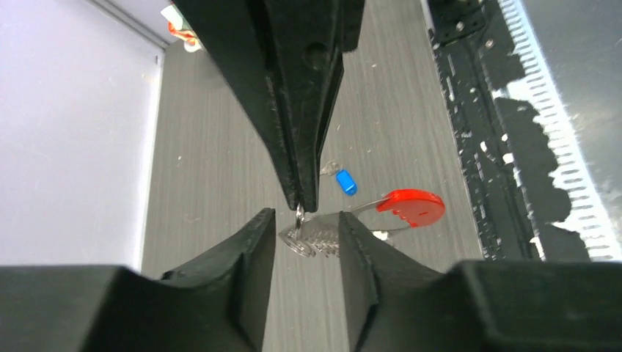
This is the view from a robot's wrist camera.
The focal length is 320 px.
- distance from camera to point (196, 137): 750 millimetres
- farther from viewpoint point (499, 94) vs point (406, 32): point (406, 32)
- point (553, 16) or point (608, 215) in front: point (608, 215)
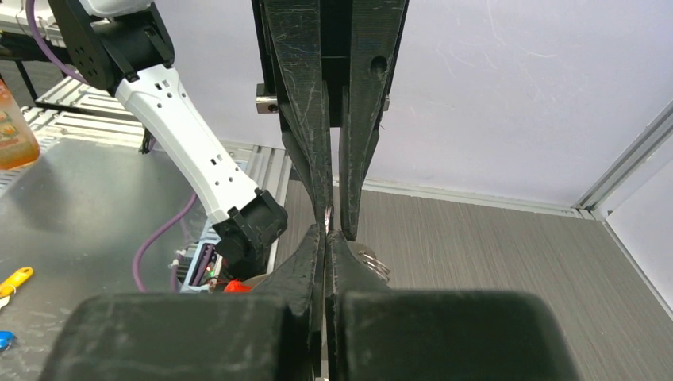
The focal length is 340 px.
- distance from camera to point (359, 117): 149 millimetres
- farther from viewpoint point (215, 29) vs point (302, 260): point (215, 29)
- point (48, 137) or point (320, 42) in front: point (320, 42)
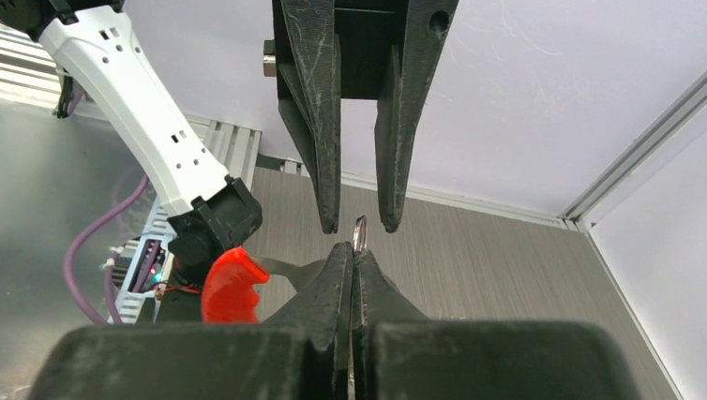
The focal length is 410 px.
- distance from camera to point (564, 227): 876 millimetres
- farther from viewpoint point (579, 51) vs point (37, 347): point (579, 51)
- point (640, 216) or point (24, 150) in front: point (24, 150)
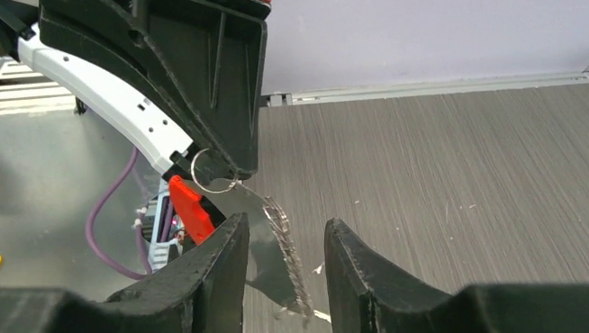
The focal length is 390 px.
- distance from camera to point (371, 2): 659 millimetres
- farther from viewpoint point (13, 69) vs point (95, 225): point (13, 69)
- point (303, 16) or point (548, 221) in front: point (548, 221)
